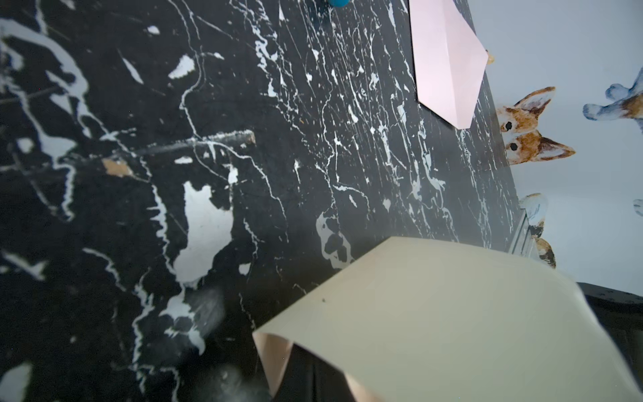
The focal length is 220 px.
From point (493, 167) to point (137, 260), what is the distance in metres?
0.524

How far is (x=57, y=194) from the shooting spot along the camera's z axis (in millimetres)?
77

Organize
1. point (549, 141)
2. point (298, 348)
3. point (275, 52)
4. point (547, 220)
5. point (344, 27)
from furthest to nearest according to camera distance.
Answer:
point (547, 220)
point (549, 141)
point (344, 27)
point (275, 52)
point (298, 348)

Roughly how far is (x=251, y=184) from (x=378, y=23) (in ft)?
0.699

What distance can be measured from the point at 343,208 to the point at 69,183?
5.30 inches

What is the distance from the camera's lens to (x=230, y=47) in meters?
0.123

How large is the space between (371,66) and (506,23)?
49.5cm

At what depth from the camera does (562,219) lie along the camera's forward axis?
1.637 feet

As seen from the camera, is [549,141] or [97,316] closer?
[97,316]

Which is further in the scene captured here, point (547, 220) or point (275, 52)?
point (547, 220)

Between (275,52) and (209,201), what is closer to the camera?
(209,201)

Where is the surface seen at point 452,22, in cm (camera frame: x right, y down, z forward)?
(22.7, -26.7, 37.0)

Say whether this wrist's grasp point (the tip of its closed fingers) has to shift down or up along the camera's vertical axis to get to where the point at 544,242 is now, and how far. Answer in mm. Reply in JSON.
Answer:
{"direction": "down", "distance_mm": 53}

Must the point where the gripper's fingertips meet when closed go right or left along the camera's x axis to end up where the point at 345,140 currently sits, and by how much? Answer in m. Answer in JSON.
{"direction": "right", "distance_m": 0.023}

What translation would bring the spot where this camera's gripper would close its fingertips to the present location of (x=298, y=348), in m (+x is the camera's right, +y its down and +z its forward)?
(-0.005, -0.005, -0.023)

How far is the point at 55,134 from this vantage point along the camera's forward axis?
7.8cm

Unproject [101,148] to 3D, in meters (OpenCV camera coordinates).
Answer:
(-0.081, -0.017, 0.085)

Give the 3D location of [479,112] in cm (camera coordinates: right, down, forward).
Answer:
(30.2, -14.4, 41.3)

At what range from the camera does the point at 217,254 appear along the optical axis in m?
0.105

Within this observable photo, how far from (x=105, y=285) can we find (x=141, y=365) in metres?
0.031

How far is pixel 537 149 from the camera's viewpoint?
49.6cm

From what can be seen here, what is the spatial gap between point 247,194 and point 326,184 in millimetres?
56

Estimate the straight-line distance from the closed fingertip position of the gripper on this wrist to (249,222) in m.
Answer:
0.055

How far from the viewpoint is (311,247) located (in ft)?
0.455

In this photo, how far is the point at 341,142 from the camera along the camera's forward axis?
6.61 inches

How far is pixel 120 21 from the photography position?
9.4 cm

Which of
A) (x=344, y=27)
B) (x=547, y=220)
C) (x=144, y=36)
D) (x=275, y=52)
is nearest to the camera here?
(x=144, y=36)
